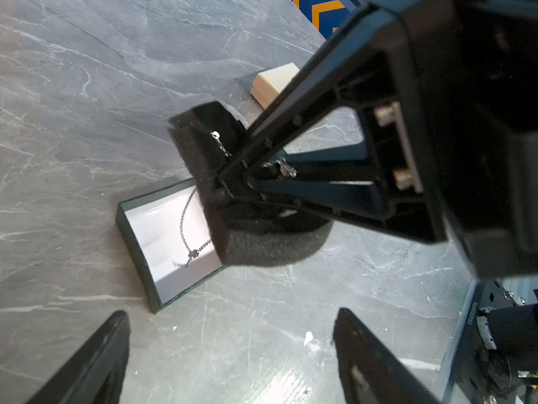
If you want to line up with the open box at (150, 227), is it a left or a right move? Left.
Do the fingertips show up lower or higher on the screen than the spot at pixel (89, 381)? Higher.
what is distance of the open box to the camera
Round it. 25 cm.
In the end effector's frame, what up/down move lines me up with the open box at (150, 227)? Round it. Down 7 cm.
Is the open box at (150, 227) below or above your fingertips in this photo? Above.
